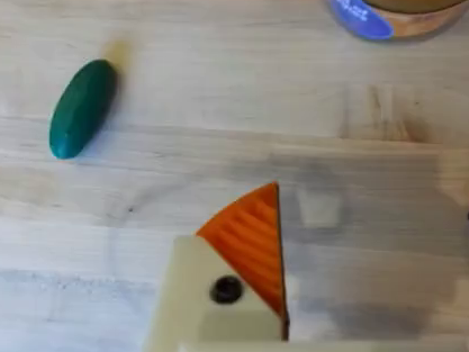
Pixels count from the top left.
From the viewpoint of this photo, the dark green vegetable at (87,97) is 35.0 centimetres away.
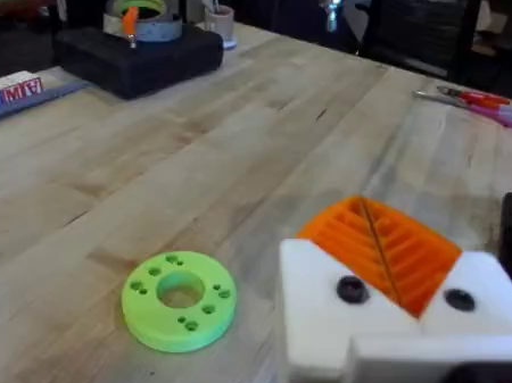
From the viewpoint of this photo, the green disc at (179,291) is 34.6 centimetres away.
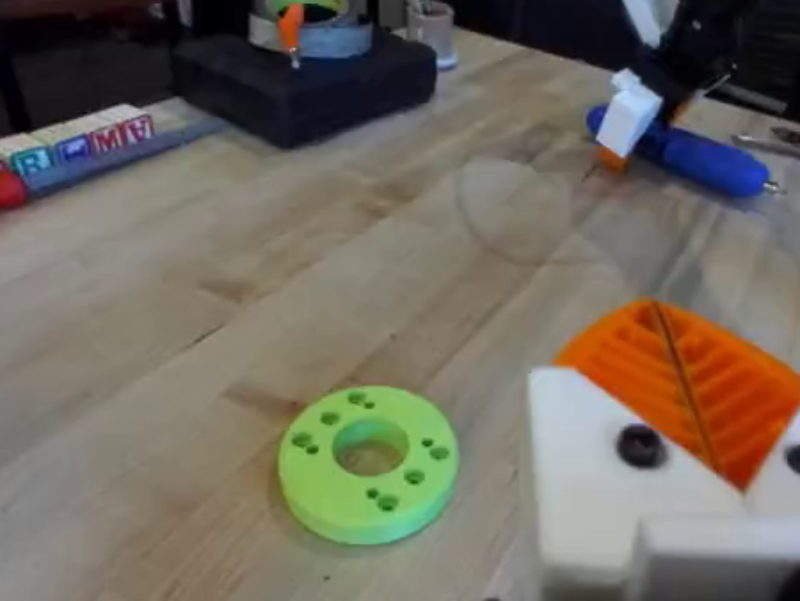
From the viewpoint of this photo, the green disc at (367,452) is 34.2 centimetres away.
